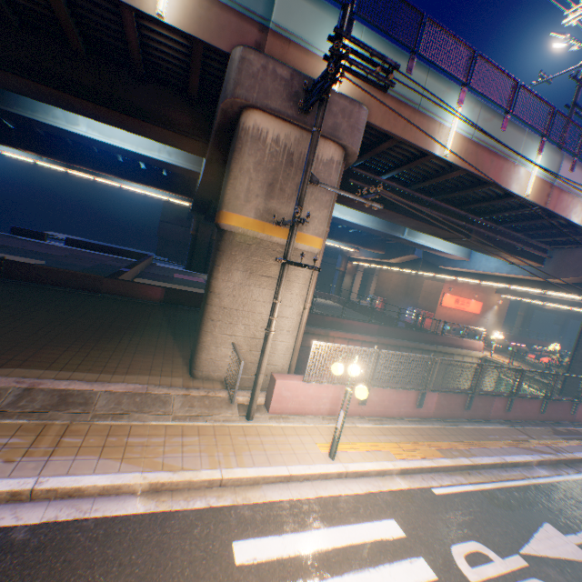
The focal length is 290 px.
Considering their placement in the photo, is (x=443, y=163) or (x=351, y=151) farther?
(x=443, y=163)

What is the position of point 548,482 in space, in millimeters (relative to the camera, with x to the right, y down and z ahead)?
(7330, 5442, 8273)

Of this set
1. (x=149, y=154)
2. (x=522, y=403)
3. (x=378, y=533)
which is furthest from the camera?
(x=149, y=154)

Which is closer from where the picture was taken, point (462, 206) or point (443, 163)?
point (443, 163)

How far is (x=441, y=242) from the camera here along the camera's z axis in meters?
23.2

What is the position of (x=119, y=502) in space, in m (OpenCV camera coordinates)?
(-2.74, 3.38, 4.65)

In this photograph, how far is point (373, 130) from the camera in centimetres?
1088

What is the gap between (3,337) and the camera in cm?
829

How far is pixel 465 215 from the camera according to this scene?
52.4 ft

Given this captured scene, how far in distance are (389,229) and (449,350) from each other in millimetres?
11878

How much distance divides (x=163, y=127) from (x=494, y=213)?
16.6 m

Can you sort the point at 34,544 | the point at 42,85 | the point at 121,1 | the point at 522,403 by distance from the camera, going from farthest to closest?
the point at 522,403 → the point at 42,85 → the point at 121,1 → the point at 34,544

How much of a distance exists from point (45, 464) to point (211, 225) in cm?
3354

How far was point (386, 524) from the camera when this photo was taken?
216 inches

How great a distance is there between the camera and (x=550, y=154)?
512 inches

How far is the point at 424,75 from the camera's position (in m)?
10.2

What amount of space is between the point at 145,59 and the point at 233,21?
3615 mm

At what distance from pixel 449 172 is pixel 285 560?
45.8 feet

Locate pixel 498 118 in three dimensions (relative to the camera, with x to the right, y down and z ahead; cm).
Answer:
(832, -690, 1165)

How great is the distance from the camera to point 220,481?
538 cm

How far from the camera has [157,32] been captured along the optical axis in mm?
8156

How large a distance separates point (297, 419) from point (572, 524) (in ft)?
22.0
